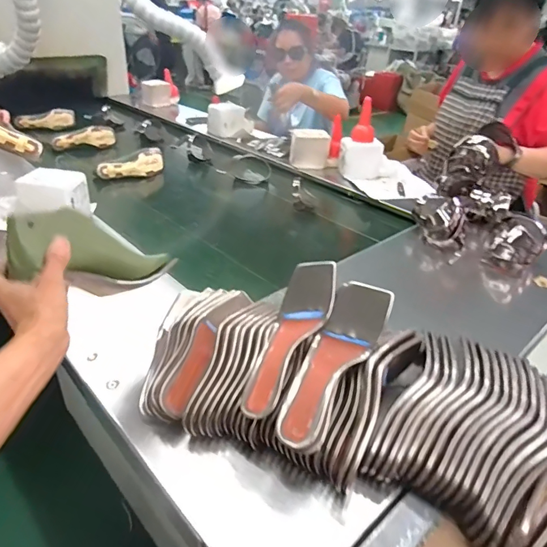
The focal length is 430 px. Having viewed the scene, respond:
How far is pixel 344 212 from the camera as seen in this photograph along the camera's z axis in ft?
4.57

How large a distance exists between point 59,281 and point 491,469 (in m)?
0.51

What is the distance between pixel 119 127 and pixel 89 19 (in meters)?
0.62

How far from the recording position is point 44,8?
6.299 ft

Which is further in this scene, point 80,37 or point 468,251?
point 80,37

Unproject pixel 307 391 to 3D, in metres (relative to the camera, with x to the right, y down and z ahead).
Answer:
(0.041, 0.141, 0.520)

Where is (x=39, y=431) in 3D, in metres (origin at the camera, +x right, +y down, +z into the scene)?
(-0.709, 0.479, 1.321)

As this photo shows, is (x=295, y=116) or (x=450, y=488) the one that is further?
(x=295, y=116)

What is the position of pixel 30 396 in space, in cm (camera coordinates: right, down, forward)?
(-22.3, 11.3, 40.0)

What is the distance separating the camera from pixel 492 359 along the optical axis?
0.59 m

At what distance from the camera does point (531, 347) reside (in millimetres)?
736

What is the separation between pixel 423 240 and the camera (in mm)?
1079

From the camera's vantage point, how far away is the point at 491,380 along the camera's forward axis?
55.9cm

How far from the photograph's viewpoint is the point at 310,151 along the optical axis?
145.3 cm

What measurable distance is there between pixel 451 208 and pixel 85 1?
1927mm

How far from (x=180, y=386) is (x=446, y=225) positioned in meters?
0.72

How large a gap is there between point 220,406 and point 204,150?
4.061 ft

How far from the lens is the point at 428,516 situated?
481 mm

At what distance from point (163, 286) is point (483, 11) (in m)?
1.17

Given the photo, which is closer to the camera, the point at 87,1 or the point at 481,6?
the point at 481,6

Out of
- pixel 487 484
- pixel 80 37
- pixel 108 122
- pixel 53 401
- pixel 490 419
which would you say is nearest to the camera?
pixel 487 484

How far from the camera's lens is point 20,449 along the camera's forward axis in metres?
1.29

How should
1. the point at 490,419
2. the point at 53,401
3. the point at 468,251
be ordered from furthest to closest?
the point at 53,401 > the point at 468,251 > the point at 490,419
